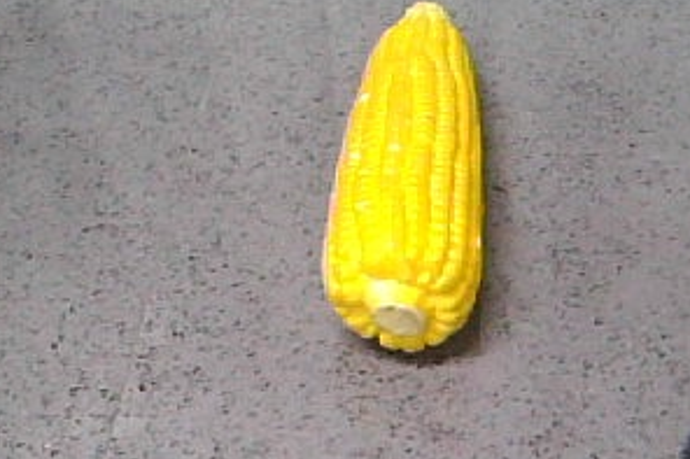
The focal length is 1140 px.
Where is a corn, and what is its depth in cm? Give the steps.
Location: (409, 173)
Edge pixels: (334, 178), (483, 178)
Size in pixels = 483 − 334 = 149 px
Real size ≈ 5.1 cm
Distance = focal length × real size / size in pixels = 1140 × 5.1 / 149 = 39.0 cm
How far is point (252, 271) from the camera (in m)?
0.410
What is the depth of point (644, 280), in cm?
39.5
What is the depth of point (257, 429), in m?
0.359
